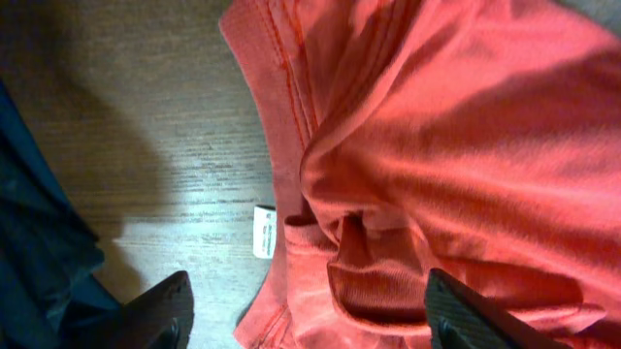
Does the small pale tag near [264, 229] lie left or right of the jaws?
Left.
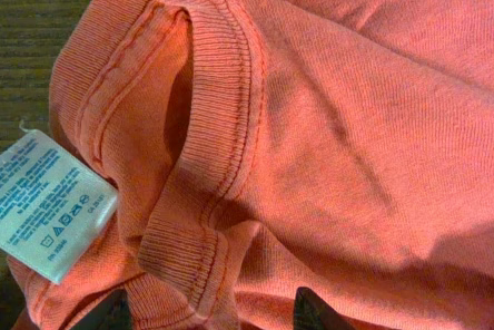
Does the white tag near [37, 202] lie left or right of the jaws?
Left.
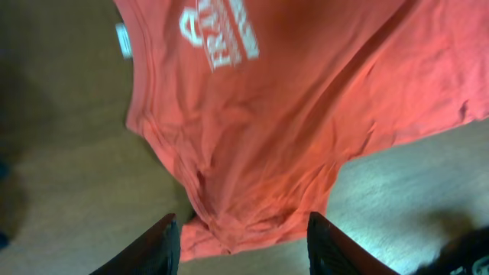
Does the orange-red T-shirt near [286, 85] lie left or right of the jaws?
Right.
